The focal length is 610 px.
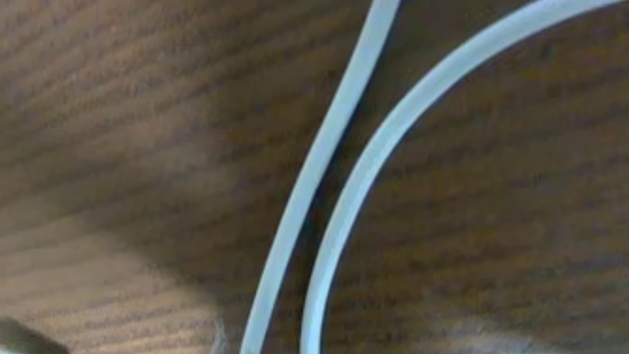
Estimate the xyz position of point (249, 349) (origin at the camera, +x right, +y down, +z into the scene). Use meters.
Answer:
(-0.011, 0.029, 0.100)

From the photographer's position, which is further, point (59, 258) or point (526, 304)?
point (59, 258)

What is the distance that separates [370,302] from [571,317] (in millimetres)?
27

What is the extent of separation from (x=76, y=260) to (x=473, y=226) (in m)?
0.07

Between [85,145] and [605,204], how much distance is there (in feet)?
0.26

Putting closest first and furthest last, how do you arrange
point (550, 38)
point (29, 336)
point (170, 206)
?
point (550, 38) < point (170, 206) < point (29, 336)

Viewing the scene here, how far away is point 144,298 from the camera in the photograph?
107mm

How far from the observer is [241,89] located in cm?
9.0

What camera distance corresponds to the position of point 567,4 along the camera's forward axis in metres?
0.07

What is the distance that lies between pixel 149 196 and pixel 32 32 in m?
0.03

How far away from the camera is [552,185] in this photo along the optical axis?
0.08 metres

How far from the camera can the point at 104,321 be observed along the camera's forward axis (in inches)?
4.41

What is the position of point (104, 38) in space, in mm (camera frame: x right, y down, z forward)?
(-33, -22, 94)

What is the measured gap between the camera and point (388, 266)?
9.1cm

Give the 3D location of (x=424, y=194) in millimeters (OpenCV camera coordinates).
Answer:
(14, 3, 86)

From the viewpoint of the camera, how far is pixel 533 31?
0.08 m

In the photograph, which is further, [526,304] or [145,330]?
[145,330]

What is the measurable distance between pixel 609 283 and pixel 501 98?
0.03 m

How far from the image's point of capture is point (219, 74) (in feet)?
0.30

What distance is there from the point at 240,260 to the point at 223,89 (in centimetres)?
2.8

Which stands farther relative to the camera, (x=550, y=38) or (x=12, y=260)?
(x=12, y=260)

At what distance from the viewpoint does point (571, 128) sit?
79mm

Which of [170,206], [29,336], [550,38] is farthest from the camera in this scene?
[29,336]
